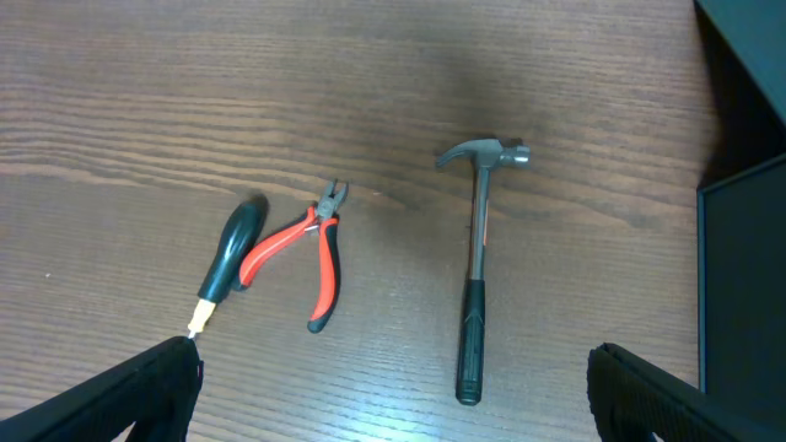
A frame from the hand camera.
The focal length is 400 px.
(1) Does the hammer at (489, 155) lie on the left-hand or right-hand side of the gripper?
Solution: Right.
(2) is the gripper right of the black grip at (473, 314)
Solution: No.
(3) sideways move needed to align with the screwdriver at (241, 232)? Answer in inches.
Solution: Left by 4.4 in.
(4) Does the TCP fall short of the black grip at (473, 314) after 3 in along its heading?
Solution: Yes.
(5) Would the gripper still be short of the screwdriver at (241, 232) after advancing 10 in in the direction it points?
Solution: No.
